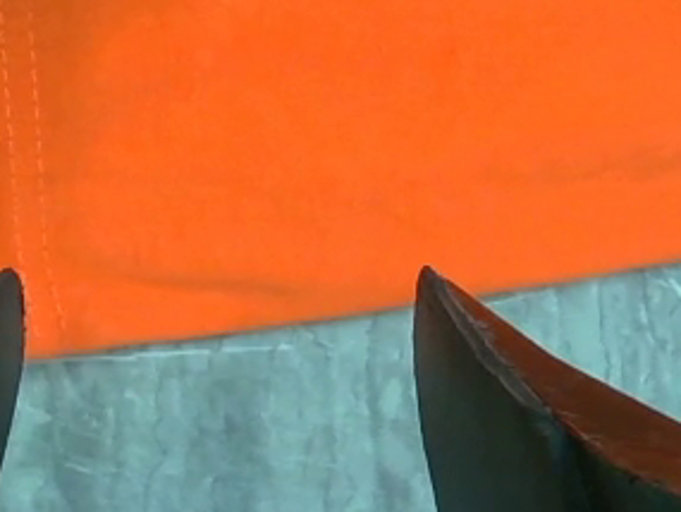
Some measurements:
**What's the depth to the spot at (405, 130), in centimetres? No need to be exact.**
22

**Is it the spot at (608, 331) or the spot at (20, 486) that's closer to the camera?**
spot at (20, 486)

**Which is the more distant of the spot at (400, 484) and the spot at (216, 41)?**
spot at (400, 484)

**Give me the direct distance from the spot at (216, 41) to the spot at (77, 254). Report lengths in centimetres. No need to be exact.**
6

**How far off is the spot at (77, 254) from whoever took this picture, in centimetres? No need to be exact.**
20

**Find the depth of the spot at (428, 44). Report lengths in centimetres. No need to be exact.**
22

